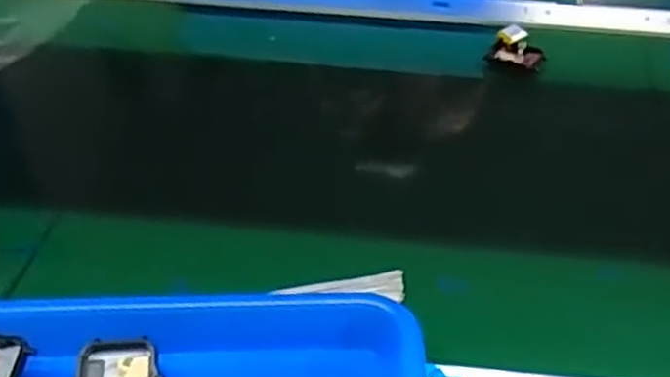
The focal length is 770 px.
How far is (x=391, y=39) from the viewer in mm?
679

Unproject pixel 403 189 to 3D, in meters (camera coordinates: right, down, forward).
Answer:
(0.103, 0.003, 1.112)

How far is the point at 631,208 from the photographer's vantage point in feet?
3.30

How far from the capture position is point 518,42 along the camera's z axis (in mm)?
645

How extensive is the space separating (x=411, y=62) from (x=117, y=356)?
0.38 metres

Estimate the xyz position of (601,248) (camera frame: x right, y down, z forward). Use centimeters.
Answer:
(37.3, 8.4, 103.7)

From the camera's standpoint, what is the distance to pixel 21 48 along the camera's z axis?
2.897ft

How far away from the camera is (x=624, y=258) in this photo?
1.02m

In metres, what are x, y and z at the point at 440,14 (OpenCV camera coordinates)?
(0.098, -0.157, 0.702)

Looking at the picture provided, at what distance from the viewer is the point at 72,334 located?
0.39m

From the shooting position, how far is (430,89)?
3.255 feet

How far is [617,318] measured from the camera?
1.02m

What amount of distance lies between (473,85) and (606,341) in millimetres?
403

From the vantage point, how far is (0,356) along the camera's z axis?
39.5 centimetres
